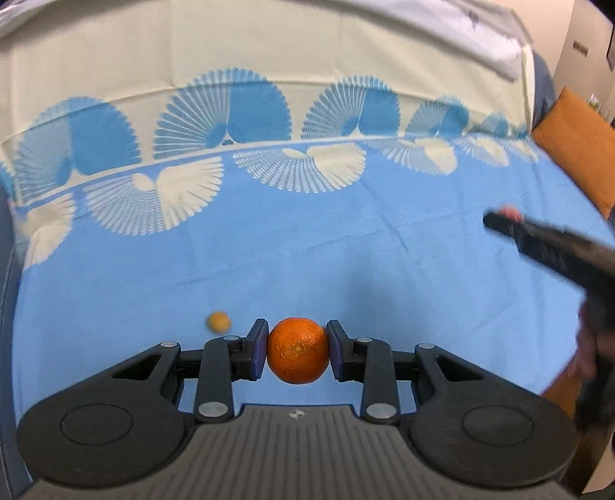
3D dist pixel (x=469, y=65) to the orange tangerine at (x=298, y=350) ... 908 mm
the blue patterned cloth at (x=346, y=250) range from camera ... 426 mm
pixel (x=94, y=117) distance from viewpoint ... 355 mm
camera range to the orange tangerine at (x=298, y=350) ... 123 mm
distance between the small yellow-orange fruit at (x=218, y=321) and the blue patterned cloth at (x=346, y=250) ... 212 mm
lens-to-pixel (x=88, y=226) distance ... 403 mm
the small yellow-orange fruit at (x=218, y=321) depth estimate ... 328 mm
